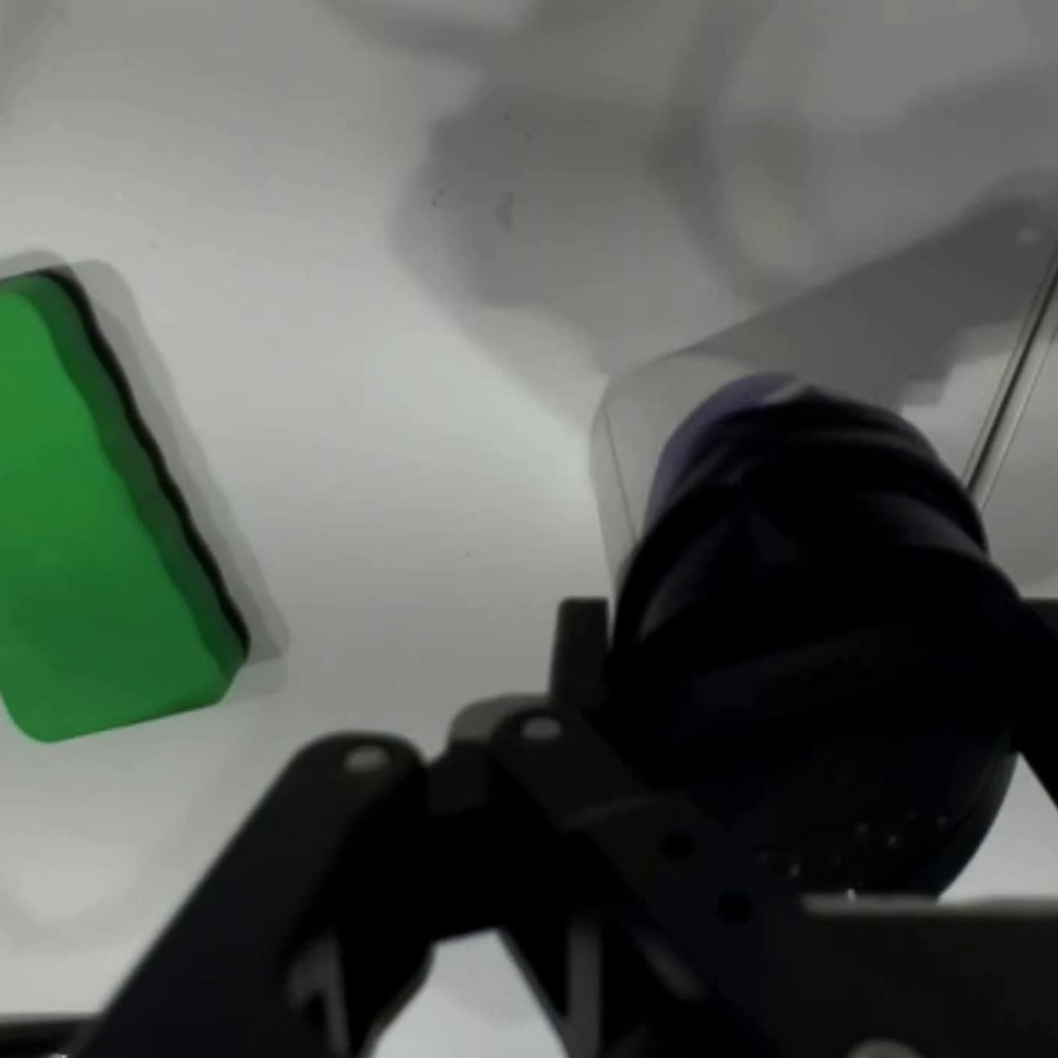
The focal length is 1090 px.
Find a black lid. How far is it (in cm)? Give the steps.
Pixel: (837, 758)
Edges: (621, 575), (1015, 708)
Span in pixels = sqrt((1015 - 621)^2 + (708 - 575)^2) = 416 px
Physical span ≈ 6.0 cm
Distance = focal length * physical span / span in pixels = 1090 * 6.0 / 416 = 15.7 cm
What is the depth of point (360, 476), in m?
0.257
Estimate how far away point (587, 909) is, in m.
0.099
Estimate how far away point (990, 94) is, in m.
0.221
